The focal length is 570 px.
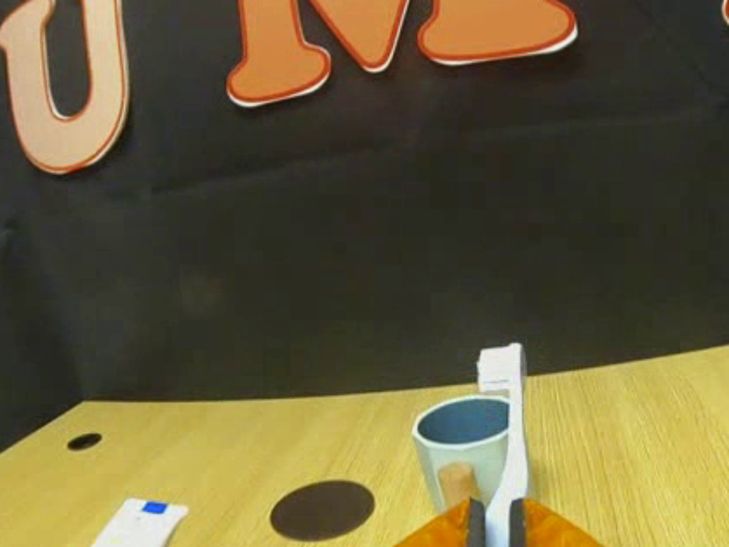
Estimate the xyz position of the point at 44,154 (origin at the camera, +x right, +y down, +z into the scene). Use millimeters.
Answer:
(-438, -171, 637)

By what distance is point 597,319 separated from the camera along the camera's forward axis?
0.55m

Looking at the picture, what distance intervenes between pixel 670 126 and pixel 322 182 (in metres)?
0.35

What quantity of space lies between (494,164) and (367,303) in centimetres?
21.9

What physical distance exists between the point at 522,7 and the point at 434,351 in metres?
0.42

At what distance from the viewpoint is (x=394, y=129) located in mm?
521

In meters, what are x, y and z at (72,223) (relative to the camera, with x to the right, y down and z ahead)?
(-0.396, -0.071, 0.666)

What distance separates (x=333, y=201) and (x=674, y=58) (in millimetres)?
374

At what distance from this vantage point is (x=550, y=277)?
54.6 cm

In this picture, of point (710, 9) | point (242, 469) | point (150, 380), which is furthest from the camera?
point (150, 380)

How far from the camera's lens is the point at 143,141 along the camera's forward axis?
59.2 centimetres

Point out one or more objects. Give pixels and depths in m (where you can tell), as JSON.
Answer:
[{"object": "dark round coaster", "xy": [319, 507], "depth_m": 0.436}, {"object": "white toothbrush", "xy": [517, 450]}]

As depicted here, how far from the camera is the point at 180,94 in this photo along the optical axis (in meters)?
0.56

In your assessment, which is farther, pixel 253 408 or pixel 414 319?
pixel 253 408

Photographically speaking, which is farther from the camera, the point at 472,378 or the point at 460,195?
the point at 472,378

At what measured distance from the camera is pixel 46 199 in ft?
2.17

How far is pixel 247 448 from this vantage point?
572mm

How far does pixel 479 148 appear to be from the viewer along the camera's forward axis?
1.669ft
